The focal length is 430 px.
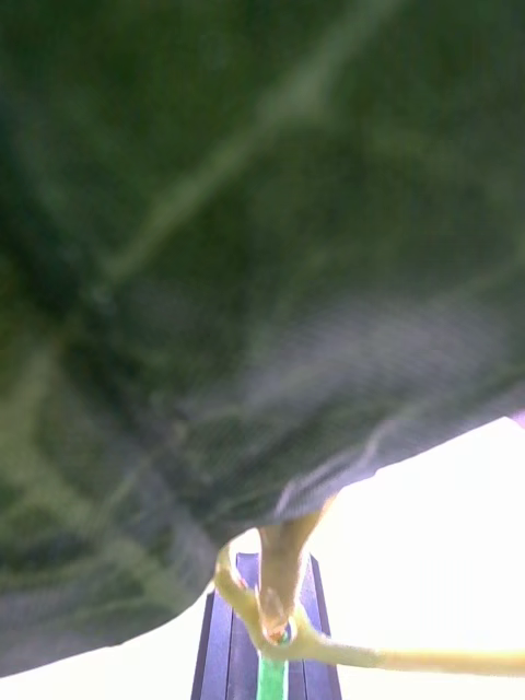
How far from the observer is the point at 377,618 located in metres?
0.412

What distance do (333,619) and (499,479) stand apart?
0.858 ft

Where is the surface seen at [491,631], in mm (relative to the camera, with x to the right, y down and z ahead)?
(215, 257, 390)

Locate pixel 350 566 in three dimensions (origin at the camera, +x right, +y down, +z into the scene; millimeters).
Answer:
(100, 229, 456)

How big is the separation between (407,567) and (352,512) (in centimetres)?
8.3

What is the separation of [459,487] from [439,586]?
0.128 m

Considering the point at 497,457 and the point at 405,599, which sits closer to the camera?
the point at 405,599

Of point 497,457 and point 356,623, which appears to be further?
point 497,457

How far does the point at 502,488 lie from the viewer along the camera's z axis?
0.504m

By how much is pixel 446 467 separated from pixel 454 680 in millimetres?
230

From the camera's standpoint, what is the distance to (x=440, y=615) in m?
0.406

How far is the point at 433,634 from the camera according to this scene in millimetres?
394

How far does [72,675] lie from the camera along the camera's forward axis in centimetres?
40.8

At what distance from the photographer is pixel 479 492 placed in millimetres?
503

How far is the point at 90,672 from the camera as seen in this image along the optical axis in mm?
409

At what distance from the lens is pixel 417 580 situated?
434 mm

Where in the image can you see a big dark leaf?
(241, 273)
